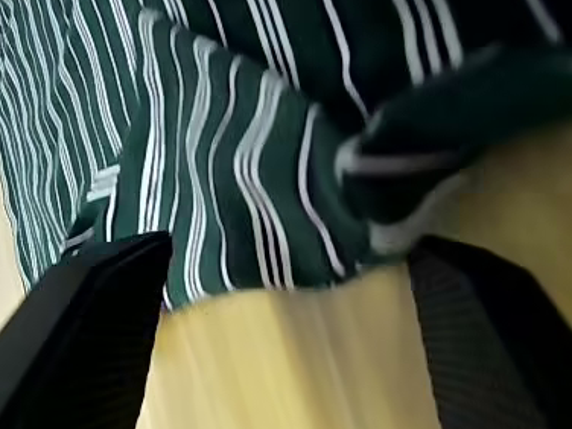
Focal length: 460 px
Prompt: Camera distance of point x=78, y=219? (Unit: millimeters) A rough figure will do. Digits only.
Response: 233

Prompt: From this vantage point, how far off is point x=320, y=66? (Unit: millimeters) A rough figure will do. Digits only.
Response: 106

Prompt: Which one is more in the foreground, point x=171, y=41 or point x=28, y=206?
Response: point x=171, y=41

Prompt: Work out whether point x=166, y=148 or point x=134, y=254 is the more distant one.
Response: point x=166, y=148

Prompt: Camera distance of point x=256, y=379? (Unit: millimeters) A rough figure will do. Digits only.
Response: 146

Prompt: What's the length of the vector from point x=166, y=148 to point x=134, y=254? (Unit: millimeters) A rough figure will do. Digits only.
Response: 87

